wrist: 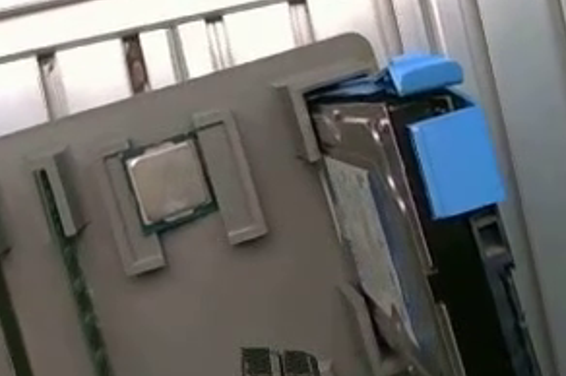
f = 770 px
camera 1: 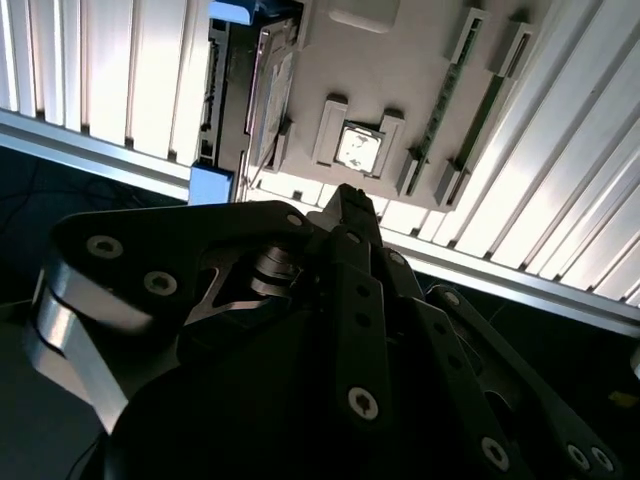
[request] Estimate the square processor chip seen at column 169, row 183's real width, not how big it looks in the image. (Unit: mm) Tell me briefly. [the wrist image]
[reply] Best guess: 32 millimeters.
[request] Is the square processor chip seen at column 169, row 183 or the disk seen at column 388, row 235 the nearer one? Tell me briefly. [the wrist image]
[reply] the disk
